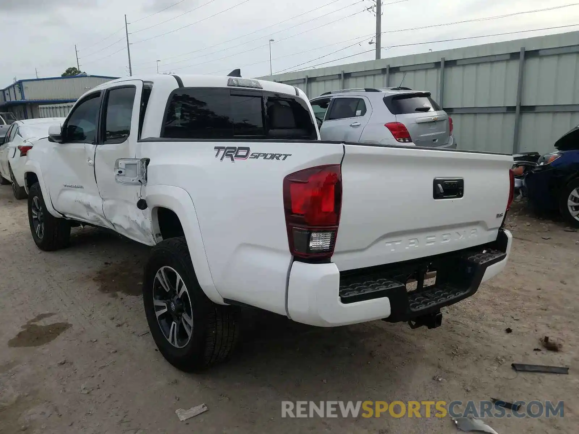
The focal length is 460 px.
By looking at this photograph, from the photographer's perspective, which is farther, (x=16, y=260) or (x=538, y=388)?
(x=16, y=260)

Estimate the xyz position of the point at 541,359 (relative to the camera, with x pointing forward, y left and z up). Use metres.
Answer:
(3.31, -1.81, -1.02)

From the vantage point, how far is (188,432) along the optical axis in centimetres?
261

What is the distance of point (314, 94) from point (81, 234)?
9.15 meters

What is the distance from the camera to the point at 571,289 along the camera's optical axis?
4590mm

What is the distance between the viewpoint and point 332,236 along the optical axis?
2.30 meters

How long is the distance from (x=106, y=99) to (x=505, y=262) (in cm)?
365

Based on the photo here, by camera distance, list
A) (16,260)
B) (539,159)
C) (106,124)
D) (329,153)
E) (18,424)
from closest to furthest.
1. (329,153)
2. (18,424)
3. (106,124)
4. (16,260)
5. (539,159)

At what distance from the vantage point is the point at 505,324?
3865 millimetres

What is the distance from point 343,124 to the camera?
872 centimetres

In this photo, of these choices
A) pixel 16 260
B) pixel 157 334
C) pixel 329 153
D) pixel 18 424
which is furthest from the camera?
pixel 16 260

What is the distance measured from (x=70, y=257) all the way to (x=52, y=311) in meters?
1.81

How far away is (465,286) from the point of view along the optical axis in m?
2.92

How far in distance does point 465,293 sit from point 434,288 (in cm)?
19

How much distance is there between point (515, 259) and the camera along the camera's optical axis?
18.2 ft

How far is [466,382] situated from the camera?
9.98ft

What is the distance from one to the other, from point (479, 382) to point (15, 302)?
166 inches

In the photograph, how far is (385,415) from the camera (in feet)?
8.99

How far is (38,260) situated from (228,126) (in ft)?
11.7

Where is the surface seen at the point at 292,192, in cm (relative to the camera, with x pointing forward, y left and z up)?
(229, -2, 12)

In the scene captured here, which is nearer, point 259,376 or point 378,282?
point 378,282

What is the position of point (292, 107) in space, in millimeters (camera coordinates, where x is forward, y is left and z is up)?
(4395, -29, 1040)

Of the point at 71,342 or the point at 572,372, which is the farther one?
the point at 71,342
